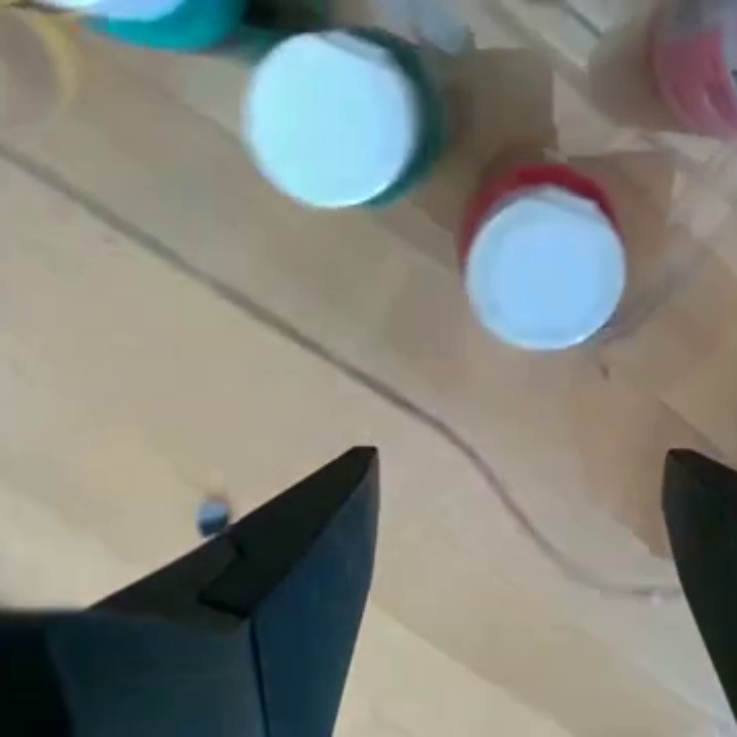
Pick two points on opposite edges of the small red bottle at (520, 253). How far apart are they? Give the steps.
True size ≈ 2.8 cm
Opposite edges: (459, 253), (625, 253)
Size in the image = 625 − 459 = 166 px
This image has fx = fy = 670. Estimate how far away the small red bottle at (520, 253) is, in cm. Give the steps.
Distance from the camera = focal length × true size ÷ size in the image = 670 × 2.8 ÷ 166 = 11.3 cm
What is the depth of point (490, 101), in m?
0.200
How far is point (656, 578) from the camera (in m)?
0.260
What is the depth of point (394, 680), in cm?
28.5
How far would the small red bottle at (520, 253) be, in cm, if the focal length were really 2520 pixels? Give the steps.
Distance from the camera = focal length × true size ÷ size in the image = 2520 × 2.8 ÷ 166 = 42.5 cm
